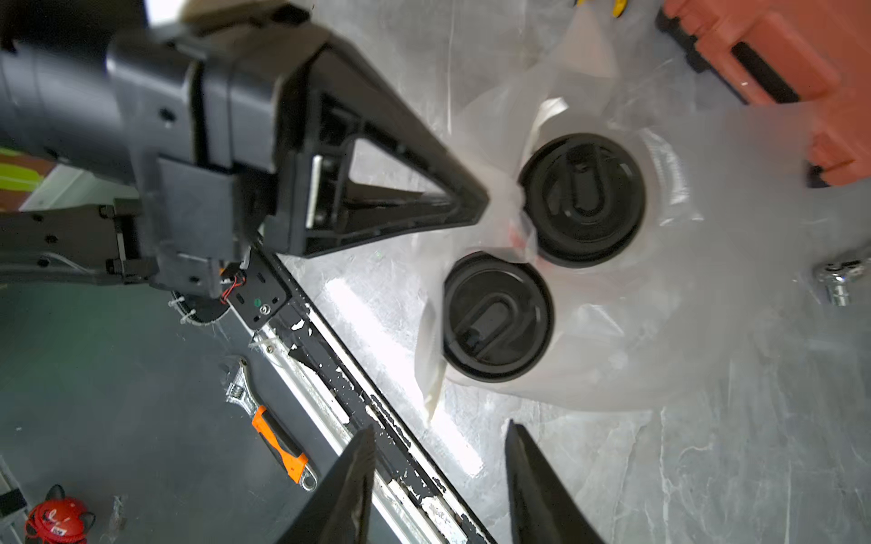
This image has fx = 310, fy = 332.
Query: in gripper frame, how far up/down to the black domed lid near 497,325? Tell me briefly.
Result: Go 3.8 cm down.
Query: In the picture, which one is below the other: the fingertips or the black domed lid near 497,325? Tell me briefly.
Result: In the picture, the fingertips are below the black domed lid near 497,325.
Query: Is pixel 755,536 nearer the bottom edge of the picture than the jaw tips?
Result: Yes.
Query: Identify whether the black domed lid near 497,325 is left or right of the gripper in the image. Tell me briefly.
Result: Hmm, right.
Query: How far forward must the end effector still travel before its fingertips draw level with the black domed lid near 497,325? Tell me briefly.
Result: Looks like 11.1 cm.
